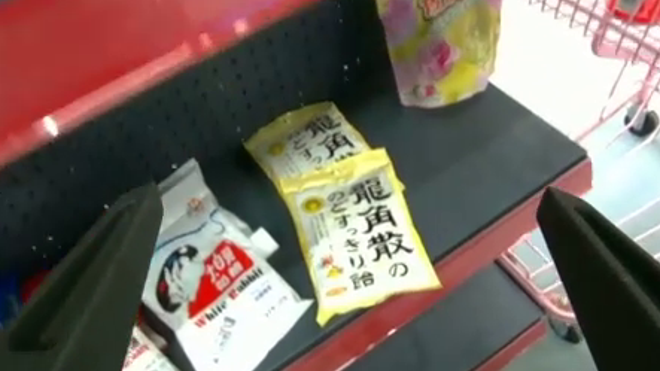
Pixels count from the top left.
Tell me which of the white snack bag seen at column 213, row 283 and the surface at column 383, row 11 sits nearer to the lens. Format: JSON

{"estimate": "white snack bag seen at column 213, row 283"}

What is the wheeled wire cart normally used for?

Carrying shopping

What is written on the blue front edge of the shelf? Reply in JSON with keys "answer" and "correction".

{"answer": null, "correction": "The shelf's front edge is red, not blue, and no writing is visible on it."}

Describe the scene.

A dark store-style shelf with red edging holds several packaged sweets, including yellow and white bags with Asian lettering. Dark gripper fingers reach in from both sides of the view. A pink wire cart stands on the right.

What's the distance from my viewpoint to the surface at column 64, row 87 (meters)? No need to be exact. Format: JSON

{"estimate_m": 0.17}

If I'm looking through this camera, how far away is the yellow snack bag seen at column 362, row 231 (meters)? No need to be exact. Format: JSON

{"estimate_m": 0.55}

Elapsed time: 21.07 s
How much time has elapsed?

The elapsed time is 21.07 s.

